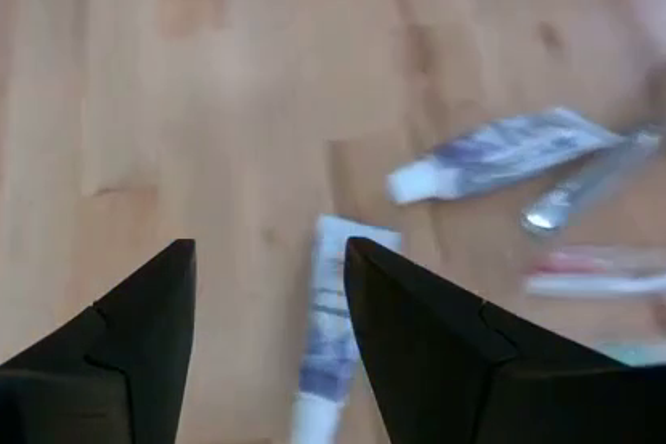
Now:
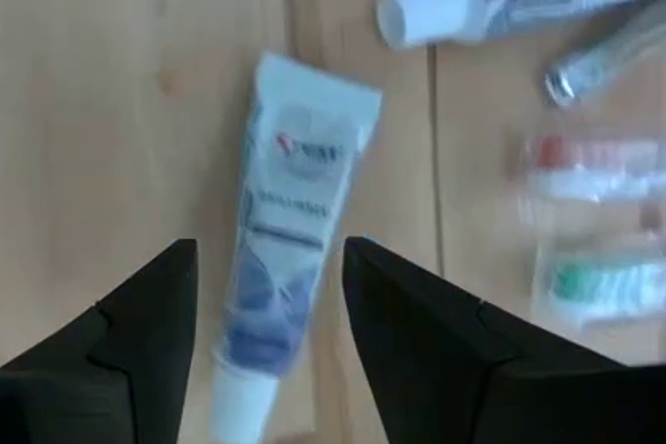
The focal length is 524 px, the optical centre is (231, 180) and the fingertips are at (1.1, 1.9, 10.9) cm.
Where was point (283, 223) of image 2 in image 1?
[334, 304]
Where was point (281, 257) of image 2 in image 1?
[333, 323]
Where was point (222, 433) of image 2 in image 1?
[298, 442]
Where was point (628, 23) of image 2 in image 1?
[570, 177]
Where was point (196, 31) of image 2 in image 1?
[283, 206]
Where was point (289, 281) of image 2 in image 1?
[338, 337]
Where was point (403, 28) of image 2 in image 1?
[400, 193]
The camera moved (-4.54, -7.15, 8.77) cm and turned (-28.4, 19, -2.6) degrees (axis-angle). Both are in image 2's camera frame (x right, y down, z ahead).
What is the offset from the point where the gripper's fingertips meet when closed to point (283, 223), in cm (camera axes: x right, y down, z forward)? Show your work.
Match in image 1: (334, 304)
Lens distortion: small
Without the rotation = (334, 304) rotated by (28.4, -19, 2.6) degrees = (155, 37)
Parallax in y = 37 - 223 = -186 px
Pixels from centre = 37 - 180 = -143 px
Depth = (focal length * move down - pixels from centre * move ahead) / parallax = (524 * (-7.15) - (-143) * 8.77) / (-186) = (-3746.6 - (-1254.11)) / (-186) = -2492.49 / (-186) = 13.4 cm
Right of the camera = (x - centre x) * depth / focal length = (283 - 231) * 13.4 / 524 = 1.3 cm
Down from the camera = (y - centre y) * depth / focal length = (223 - 180) * 13.4 / 524 = 1.1 cm
Offset = (right, down, depth) - fingertips = (1.3, 1.1, 13.4) - (1.1, 1.9, 10.9) = (0.2, -0.8, 2.5) cm
Between the fingers? no
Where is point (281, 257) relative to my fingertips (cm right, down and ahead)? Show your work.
Match in image 1: (333, 323)
Lens distortion: small
Without the rotation = (333, 323) rotated by (28.4, -19, 2.6) degrees = (153, 56)
Parallax in y = 56 - 257 = -201 px
Pixels from centre = 56 - 180 = -124 px
Depth = (focal length * move down - pixels from centre * move ahead) / parallax = (524 * (-7.15) - (-124) * 8.77) / (-201) = (-3746.6 - (-1087.48)) / (-201) = -2659.12 / (-201) = 13.2 cm
Right of the camera = (x - centre x) * depth / focal length = (281 - 231) * 13.2 / 524 = 1.3 cm
Down from the camera = (y - centre y) * depth / focal length = (257 - 180) * 13.2 / 524 = 1.9 cm
Offset = (right, down, depth) - fingertips = (1.3, 1.9, 13.2) - (1.1, 1.9, 10.9) = (0.2, 0.0, 2.3) cm
Between the fingers? no
